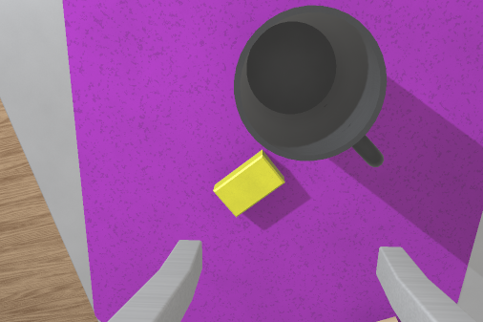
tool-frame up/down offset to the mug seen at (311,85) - up by 5.5 cm
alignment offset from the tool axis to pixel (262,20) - left by 1.5 cm, then up by 10.1 cm
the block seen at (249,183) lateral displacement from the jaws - left by 2.4 cm
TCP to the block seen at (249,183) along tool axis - 14.8 cm
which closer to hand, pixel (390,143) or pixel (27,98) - pixel (390,143)
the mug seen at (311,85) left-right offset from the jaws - right by 2.3 cm
